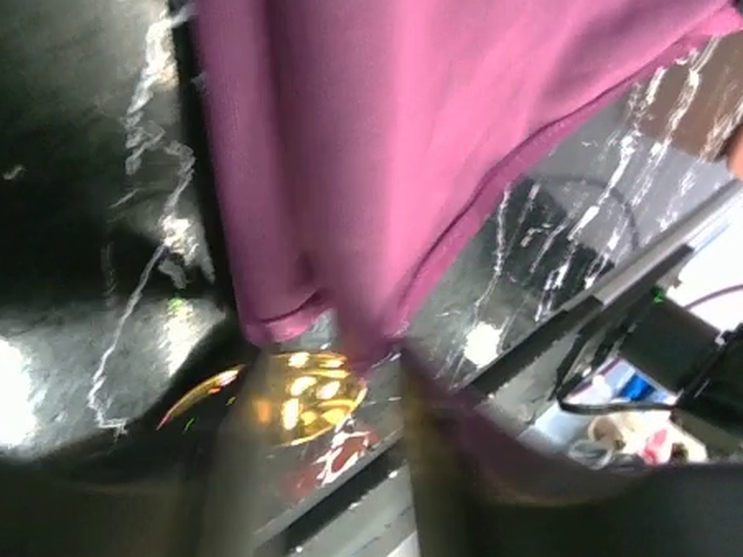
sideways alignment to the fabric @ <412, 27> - 14 mm to the right.
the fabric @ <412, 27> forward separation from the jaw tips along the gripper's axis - 25 mm.
